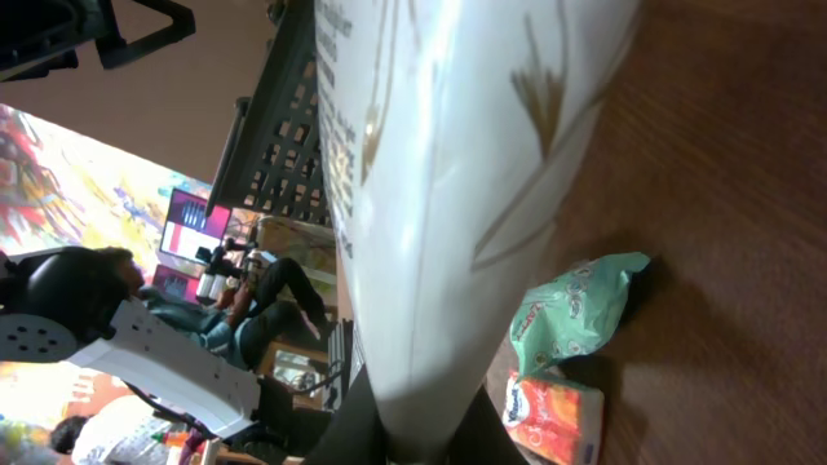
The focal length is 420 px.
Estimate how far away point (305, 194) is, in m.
0.548
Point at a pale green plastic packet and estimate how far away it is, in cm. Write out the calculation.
Position in the image: (570, 311)
Opposite edges: (568, 271), (596, 349)
Size in the image = √((596 − 568)² + (349 − 271)²) = 83 px
Real size ≈ 5.4 cm
Depth = focal length × real size ÷ size in the image = 420 × 5.4 ÷ 83 = 27.3 cm
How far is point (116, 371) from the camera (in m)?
0.407
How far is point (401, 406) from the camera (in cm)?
7.2
